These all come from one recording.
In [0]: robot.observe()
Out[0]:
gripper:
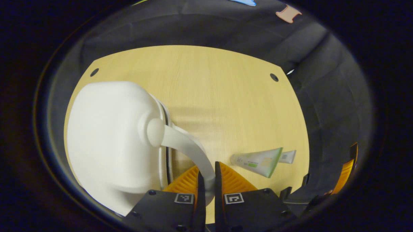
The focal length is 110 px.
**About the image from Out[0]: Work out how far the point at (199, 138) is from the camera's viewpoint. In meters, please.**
0.254

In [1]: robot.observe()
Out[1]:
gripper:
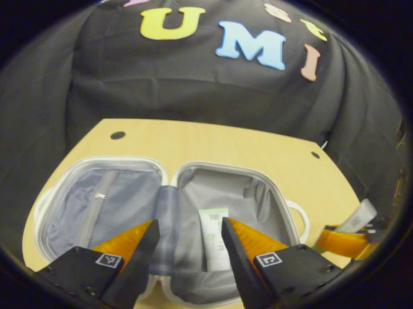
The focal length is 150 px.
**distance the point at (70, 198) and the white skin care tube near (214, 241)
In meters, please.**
0.300

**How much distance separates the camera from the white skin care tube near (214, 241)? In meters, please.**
0.205

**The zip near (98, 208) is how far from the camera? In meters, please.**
0.205

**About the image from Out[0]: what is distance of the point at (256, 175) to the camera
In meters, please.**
0.249

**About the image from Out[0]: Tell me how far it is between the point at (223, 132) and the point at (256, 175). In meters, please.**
0.181

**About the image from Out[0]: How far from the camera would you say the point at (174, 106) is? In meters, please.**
0.266

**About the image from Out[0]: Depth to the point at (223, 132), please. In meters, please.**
0.272

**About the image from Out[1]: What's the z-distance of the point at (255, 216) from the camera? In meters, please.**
0.280

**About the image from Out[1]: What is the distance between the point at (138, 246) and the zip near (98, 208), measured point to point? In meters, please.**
0.212

